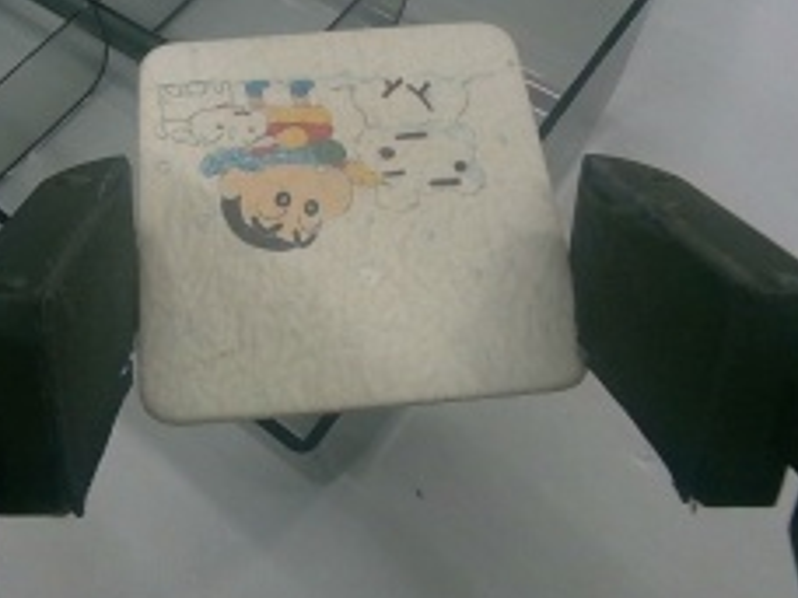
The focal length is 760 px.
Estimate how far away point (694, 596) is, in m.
0.140
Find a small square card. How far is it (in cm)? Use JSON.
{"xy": [355, 260], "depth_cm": 9.5}
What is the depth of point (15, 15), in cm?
23.2
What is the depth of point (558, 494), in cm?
15.2
